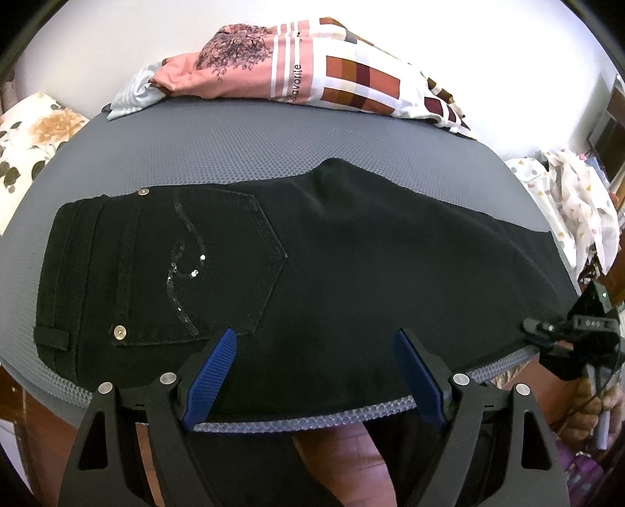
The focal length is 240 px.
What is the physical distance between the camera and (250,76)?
0.327 meters

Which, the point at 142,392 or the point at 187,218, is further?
the point at 187,218

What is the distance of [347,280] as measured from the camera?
0.185 m

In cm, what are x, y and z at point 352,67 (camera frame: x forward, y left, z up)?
(34.2, -7.5, 37.4)

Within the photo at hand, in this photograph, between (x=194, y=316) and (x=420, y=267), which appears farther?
(x=420, y=267)

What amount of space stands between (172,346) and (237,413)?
0.195 ft

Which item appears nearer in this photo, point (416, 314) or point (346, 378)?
point (346, 378)

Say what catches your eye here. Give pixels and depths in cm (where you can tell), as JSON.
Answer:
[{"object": "sequinned back pocket", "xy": [219, 254], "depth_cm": 16.4}, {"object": "floral pillow", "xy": [35, 137]}, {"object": "white patterned cloth", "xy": [566, 203]}]

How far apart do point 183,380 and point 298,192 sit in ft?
0.585

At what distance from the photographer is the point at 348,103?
0.393m

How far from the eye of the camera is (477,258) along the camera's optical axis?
0.228 metres

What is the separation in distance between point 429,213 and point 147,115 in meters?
0.537

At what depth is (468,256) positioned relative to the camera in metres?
0.226

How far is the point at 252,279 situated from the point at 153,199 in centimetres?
10.3

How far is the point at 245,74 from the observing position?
0.323m

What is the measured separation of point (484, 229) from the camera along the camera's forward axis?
0.255 m

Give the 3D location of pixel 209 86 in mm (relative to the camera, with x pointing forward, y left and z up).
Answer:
(333, 198, 336)

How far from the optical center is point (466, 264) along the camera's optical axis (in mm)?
221
